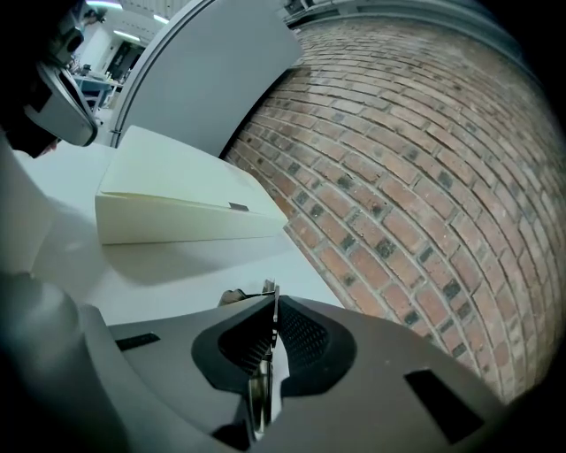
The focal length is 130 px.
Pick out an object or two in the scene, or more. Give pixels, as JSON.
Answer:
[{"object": "clip", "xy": [275, 316]}]

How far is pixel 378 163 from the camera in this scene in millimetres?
284

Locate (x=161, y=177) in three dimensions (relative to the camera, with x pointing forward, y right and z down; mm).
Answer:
(115, -135, -59)

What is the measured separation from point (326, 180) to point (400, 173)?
197mm

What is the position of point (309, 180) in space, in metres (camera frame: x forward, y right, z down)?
(0.397, 0.089, -0.154)

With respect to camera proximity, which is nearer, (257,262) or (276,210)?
(257,262)

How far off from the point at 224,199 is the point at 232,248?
0.260 ft

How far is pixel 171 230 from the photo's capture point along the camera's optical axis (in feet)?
0.419

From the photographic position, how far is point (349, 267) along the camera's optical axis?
0.309 metres

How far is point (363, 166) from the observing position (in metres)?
0.306

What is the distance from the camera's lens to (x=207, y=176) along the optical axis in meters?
0.193

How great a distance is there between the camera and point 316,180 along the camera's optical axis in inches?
15.14

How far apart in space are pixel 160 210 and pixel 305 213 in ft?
1.148

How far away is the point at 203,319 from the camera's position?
61 mm

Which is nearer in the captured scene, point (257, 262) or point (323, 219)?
point (257, 262)

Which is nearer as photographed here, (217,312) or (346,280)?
(217,312)

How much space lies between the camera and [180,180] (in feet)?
0.448

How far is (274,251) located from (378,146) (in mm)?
394
